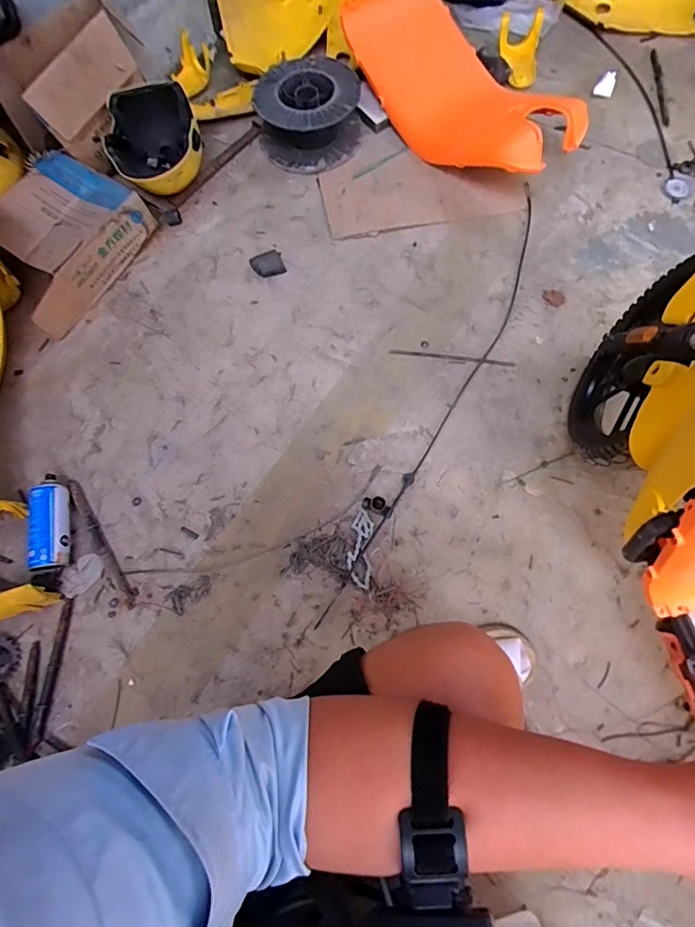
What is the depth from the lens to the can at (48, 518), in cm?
83.9
